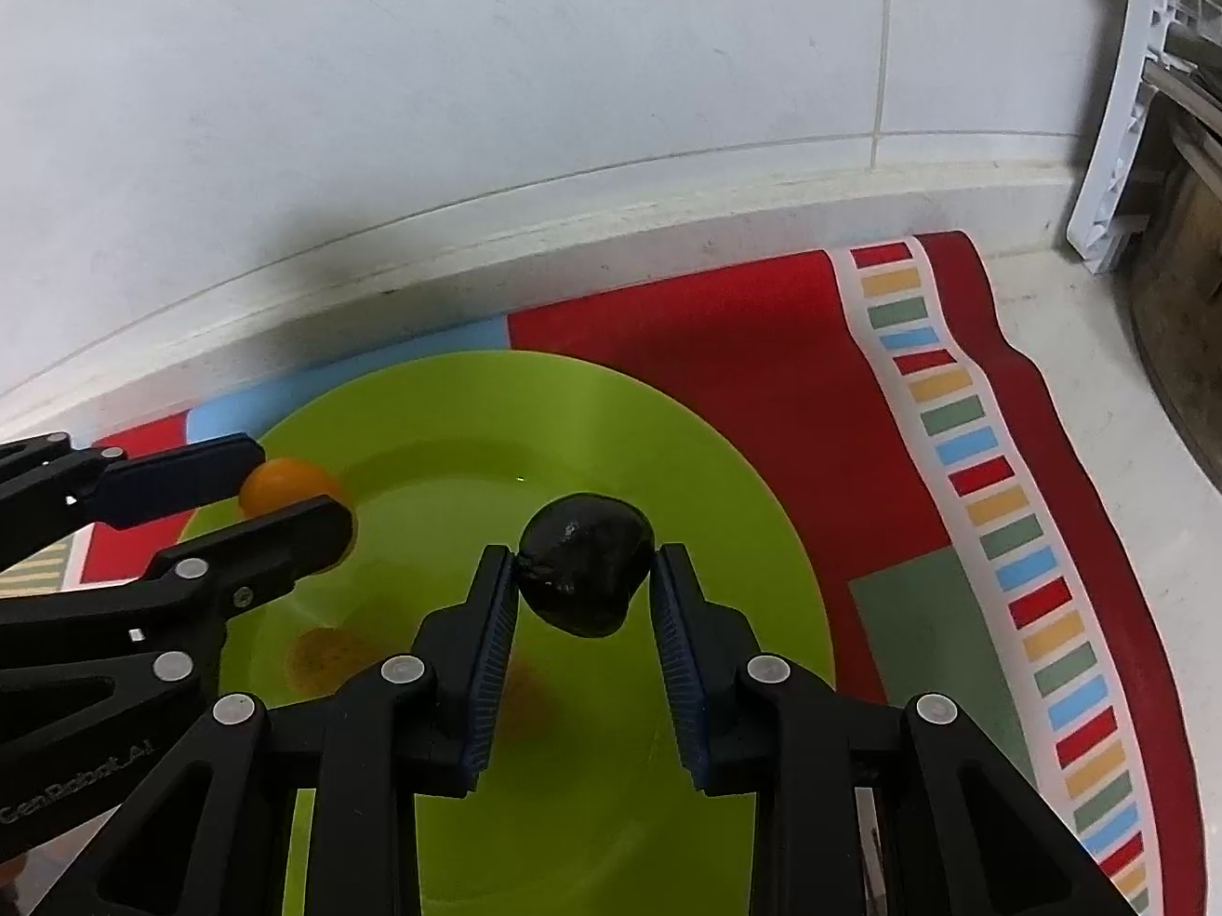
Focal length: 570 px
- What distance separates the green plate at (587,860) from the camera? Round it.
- about 4 inches
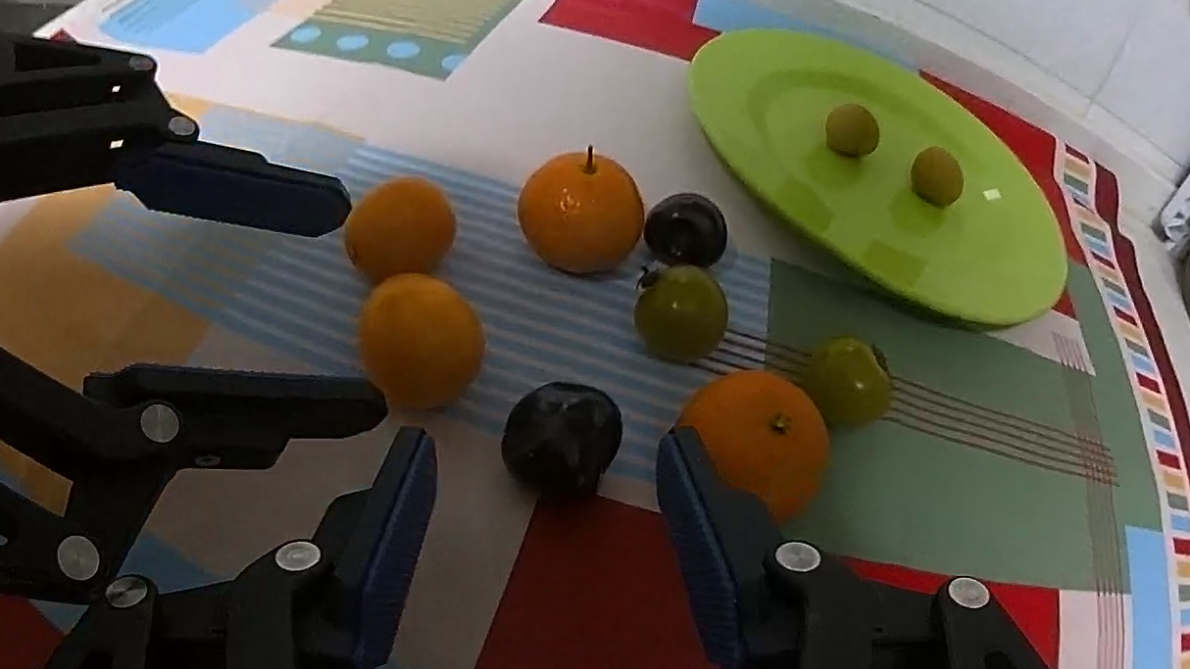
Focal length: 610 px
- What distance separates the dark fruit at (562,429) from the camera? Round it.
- about 5 inches
